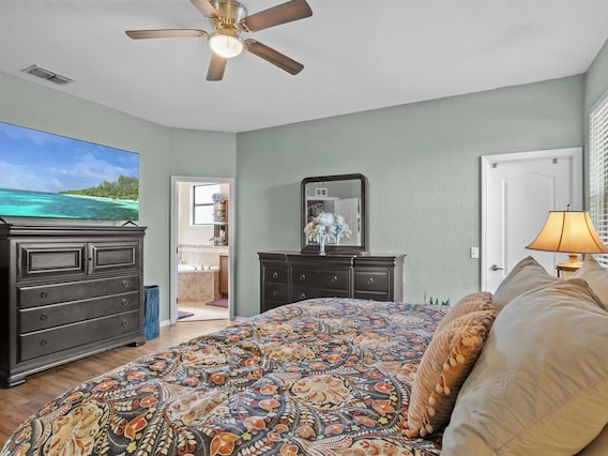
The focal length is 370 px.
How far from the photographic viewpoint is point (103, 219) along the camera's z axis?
4182 millimetres

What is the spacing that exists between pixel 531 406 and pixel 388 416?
1.48 ft

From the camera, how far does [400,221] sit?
433cm

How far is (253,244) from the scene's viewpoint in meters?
5.33

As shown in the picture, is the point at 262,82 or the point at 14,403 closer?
the point at 14,403

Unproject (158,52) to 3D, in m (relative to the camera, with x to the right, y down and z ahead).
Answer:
(-1.20, -1.45, 3.04)

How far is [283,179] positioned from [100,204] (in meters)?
2.28

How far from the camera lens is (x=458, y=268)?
4.01 meters

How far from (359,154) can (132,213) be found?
286cm

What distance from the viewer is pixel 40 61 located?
3166 mm

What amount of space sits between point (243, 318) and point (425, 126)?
3.53 metres

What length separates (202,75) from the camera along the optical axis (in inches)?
138

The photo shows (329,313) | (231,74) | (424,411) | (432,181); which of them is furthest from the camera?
(432,181)

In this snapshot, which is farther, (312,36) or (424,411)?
(312,36)

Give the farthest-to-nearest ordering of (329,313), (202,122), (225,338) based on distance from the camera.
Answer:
(202,122) > (329,313) > (225,338)

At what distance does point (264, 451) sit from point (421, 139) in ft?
12.8

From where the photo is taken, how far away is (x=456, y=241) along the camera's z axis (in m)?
4.02

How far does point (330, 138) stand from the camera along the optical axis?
4.79 meters

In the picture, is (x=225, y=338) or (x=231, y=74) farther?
(x=231, y=74)

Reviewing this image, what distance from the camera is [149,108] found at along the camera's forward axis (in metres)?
4.39

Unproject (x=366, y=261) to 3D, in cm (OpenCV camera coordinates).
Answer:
(67, 36, 404)

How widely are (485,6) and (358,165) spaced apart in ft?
7.58

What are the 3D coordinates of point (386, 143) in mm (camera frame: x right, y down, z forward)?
(977, -993, 4415)
